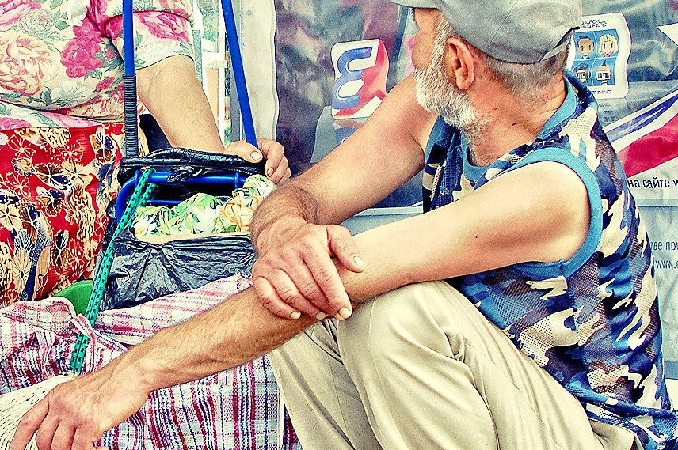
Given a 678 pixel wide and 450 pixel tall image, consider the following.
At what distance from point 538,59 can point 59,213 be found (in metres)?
1.37

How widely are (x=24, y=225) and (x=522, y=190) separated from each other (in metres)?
1.38

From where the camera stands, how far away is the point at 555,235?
2.22 metres

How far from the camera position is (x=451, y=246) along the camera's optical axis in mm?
2160

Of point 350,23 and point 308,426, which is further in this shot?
point 350,23

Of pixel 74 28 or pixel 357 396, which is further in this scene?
pixel 74 28

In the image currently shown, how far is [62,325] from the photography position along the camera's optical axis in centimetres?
265

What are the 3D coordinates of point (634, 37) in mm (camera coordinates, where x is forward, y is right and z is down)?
(2758, 613, -392)

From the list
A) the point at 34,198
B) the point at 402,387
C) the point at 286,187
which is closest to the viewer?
the point at 402,387

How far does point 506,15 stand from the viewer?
2245mm

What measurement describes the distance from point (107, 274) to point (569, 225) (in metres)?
0.98

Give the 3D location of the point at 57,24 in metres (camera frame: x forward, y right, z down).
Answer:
(3.23, -0.72, -0.52)

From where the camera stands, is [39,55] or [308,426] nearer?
[308,426]

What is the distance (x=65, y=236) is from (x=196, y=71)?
528mm

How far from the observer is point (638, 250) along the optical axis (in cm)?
236

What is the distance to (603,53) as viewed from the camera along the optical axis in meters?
2.80

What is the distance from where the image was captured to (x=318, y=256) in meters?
2.11

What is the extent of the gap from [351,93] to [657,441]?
124 centimetres

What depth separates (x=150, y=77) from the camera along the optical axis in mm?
3161

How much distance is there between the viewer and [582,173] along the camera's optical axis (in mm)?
2219

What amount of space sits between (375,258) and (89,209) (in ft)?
4.10

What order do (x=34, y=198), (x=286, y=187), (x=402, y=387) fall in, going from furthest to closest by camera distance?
1. (x=34, y=198)
2. (x=286, y=187)
3. (x=402, y=387)

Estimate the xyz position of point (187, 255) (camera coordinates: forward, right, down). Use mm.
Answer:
(2624, -313, 64)
